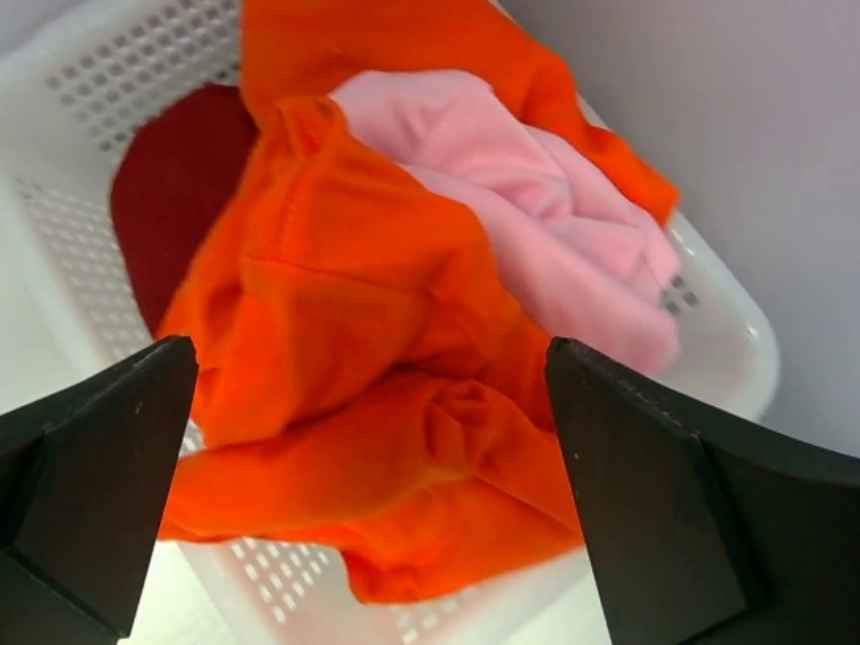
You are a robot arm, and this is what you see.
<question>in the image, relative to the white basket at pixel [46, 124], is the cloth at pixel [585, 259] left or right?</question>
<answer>right</answer>
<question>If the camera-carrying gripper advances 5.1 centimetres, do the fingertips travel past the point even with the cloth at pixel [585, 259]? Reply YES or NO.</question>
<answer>NO.</answer>
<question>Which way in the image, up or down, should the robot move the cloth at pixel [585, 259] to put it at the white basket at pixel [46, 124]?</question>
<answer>up</answer>
